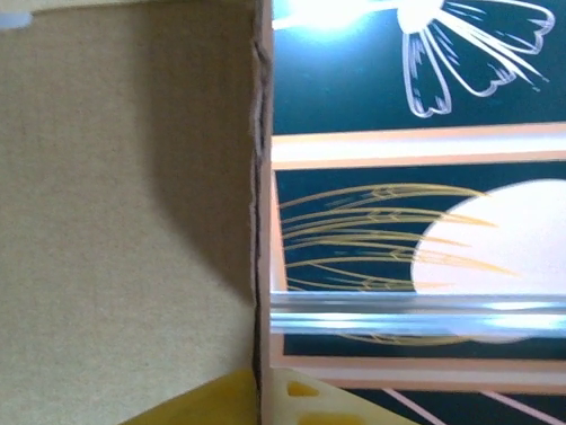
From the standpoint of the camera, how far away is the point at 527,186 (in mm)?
487

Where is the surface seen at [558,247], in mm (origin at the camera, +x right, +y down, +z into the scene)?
(324, 42, 543)

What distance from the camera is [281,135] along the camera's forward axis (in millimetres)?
459

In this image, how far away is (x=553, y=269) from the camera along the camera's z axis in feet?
1.865

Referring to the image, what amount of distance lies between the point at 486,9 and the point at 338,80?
0.420 feet

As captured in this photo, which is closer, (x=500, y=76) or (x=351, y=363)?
(x=500, y=76)

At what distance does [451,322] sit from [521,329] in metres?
0.089

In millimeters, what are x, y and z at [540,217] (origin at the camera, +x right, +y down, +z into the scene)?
(286, 6, 514)

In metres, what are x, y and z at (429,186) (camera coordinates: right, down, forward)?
(0.157, -0.028, 0.494)

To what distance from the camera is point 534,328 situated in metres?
0.597

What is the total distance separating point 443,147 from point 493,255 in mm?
181

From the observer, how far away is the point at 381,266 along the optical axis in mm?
582

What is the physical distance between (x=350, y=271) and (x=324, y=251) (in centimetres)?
5.0

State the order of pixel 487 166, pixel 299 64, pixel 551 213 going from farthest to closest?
1. pixel 551 213
2. pixel 487 166
3. pixel 299 64

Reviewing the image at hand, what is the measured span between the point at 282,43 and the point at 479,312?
43.3 centimetres

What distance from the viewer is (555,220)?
51.6 cm

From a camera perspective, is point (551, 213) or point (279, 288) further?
point (279, 288)

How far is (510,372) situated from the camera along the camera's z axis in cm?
56.7

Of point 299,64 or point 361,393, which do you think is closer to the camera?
point 299,64

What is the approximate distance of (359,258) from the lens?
1.884 ft

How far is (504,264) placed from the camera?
56.7 cm

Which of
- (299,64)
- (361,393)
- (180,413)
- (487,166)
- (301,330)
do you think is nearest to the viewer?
(180,413)

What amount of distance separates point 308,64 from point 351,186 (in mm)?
148
